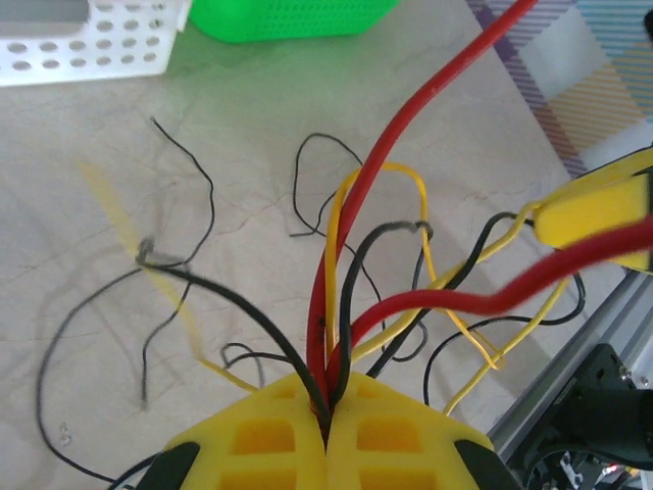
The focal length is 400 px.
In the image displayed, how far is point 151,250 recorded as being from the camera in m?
0.250

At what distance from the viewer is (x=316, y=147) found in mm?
339

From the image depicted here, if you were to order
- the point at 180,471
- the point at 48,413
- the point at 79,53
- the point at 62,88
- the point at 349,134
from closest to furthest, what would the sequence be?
the point at 180,471 < the point at 48,413 < the point at 79,53 < the point at 62,88 < the point at 349,134

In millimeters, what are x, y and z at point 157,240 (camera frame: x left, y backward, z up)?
(104, -255, 4)

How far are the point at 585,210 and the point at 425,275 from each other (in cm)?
20.2

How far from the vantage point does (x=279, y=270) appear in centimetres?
28.7

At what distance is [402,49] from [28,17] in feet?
1.174

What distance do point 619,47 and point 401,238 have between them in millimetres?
422

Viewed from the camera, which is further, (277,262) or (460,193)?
(460,193)

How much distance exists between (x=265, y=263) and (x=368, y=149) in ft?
0.511

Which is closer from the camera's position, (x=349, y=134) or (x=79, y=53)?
(x=79, y=53)

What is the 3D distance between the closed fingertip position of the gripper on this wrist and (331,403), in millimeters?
18

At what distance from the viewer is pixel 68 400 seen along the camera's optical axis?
20.8 centimetres

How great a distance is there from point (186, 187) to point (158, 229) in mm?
36

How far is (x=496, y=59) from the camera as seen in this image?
20.94 inches

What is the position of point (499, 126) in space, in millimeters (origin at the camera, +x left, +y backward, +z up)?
(-217, -483, 146)

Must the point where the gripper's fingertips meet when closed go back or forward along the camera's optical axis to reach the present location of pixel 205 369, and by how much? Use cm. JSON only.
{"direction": "forward", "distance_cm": 15.1}

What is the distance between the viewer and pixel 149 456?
0.216 m

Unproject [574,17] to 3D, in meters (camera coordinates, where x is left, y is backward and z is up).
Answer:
(-0.337, -0.526, 0.303)

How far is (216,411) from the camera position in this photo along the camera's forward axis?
0.783ft

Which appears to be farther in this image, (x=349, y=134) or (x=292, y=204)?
(x=349, y=134)

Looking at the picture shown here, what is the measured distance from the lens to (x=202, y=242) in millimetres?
268

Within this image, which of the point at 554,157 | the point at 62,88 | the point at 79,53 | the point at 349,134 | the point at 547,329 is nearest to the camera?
the point at 79,53

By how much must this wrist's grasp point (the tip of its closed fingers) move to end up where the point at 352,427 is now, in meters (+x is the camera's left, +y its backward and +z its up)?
(-0.005, 0.025, 0.004)

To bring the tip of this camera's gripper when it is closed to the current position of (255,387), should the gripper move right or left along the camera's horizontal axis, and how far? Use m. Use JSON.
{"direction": "left", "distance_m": 0.041}

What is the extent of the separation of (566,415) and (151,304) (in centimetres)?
36.0

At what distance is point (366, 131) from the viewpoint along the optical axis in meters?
0.373
